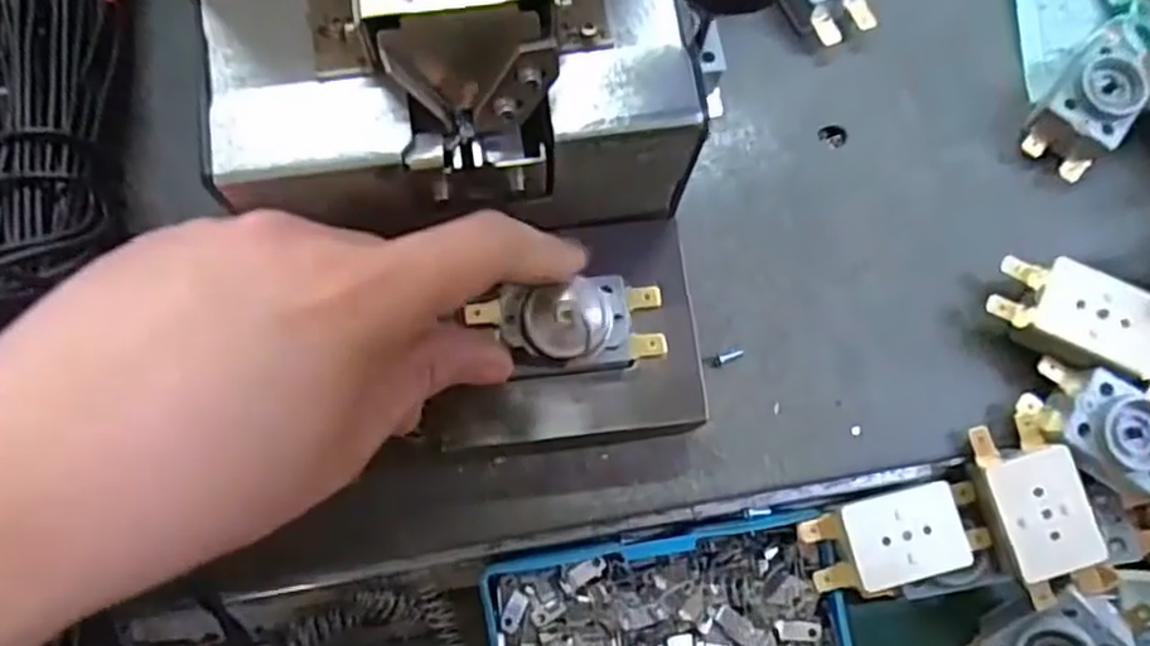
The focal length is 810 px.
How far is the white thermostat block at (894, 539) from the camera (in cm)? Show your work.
Edge pixels: (814, 586), (986, 529)
Actual span ≈ 5.9 cm
Apparent span = sqrt((986 - 814)^2 + (586 - 529)^2) = 181 px
Depth = focal length * actual span / apparent span = 810 * 5.9 / 181 = 26.4 cm
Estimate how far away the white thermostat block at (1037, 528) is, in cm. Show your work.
Edge pixels: (977, 425), (1045, 607)
Actual span ≈ 6.2 cm
Apparent span = sqrt((1045 - 977)^2 + (607 - 425)^2) = 194 px
Depth = focal length * actual span / apparent span = 810 * 6.2 / 194 = 25.9 cm
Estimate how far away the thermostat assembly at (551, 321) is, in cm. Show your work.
Edge pixels: (463, 321), (662, 300)
Actual span ≈ 6.0 cm
Apparent span = sqrt((662 - 463)^2 + (321 - 300)^2) = 200 px
Depth = focal length * actual span / apparent span = 810 * 6.0 / 200 = 24.3 cm
